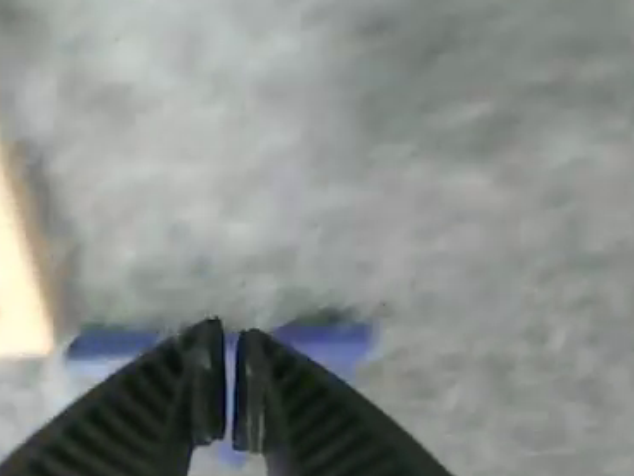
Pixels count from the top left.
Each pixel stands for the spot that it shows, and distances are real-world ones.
Measured point to point, the spot at pixel (157,301) and the spot at pixel (507,124) are 0.08 meters apart.
Seen from the camera, the spot at pixel (480,260) lies at a depth of 0.16 meters.
The estimated depth of the spot at pixel (507,124) from the camera is 0.15 meters.
The difference in camera distance, the spot at pixel (390,363) minus the spot at pixel (342,98), is 0.03 meters.
The spot at pixel (339,109) lies at roughly 0.15 meters from the camera.
